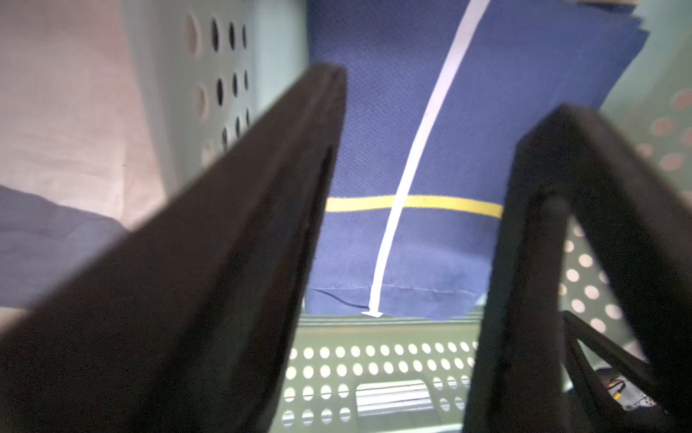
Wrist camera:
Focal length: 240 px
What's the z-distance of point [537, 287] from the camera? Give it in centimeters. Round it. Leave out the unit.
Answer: 7
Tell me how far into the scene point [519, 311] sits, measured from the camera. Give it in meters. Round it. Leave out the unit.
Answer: 0.07
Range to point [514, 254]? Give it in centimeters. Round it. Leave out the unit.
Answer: 7
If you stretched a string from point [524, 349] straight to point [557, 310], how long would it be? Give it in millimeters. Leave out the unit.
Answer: 14
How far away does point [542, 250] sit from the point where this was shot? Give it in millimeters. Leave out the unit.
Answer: 71
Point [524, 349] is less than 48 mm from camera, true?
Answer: no
